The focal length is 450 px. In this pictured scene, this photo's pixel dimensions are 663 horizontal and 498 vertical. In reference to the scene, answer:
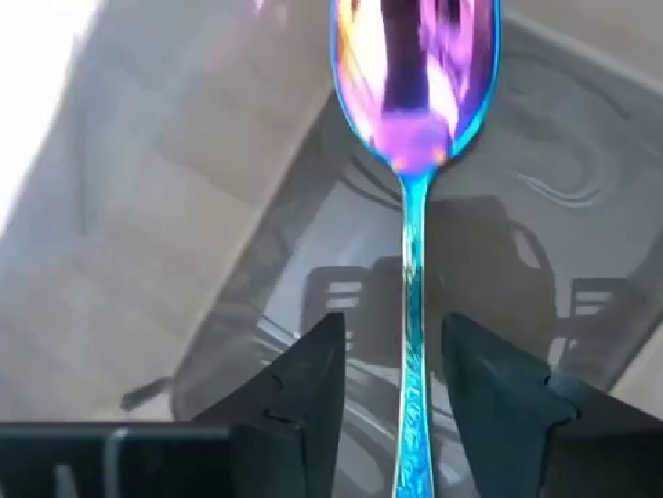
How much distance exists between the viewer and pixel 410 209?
0.12 metres

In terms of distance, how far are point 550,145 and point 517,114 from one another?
1.3 cm

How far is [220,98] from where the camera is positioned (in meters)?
0.16

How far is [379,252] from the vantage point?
14.3cm

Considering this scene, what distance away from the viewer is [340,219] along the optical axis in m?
0.15

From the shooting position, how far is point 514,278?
5.15 inches

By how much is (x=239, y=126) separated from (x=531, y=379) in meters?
0.12

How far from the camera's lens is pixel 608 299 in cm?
12.4

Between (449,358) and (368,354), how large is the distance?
5.0 cm

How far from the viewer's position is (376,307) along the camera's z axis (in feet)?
0.47

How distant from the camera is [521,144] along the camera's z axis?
12.9cm

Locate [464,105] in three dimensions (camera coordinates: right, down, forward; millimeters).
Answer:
(33, -36, 110)

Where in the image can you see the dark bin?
(611, 194)

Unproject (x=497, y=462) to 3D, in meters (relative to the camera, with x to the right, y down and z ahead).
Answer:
(0.029, 0.037, 0.075)

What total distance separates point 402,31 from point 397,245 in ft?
0.20

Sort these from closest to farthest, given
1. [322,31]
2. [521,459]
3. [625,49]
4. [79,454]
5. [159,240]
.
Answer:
[79,454], [521,459], [625,49], [322,31], [159,240]

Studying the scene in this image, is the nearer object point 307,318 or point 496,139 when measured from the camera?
point 496,139

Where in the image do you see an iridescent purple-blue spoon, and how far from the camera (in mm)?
[412, 96], 111 mm

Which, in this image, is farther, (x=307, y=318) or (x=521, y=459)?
(x=307, y=318)
